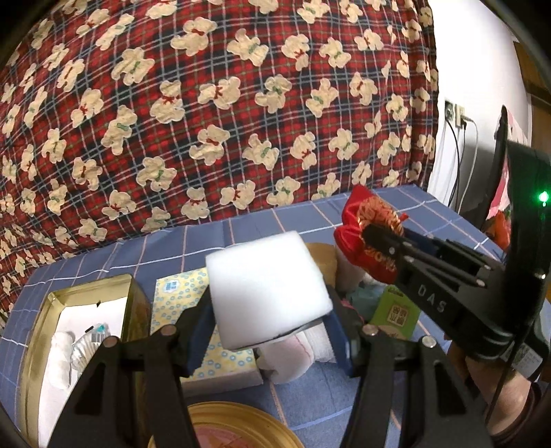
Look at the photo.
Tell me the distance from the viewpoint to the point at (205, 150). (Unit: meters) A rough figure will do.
0.33 m
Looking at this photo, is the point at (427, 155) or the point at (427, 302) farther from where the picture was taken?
The point at (427, 155)
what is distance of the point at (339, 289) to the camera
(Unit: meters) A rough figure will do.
0.22 m
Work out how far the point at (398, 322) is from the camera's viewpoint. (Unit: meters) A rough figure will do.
0.16 m
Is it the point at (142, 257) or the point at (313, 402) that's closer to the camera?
The point at (313, 402)
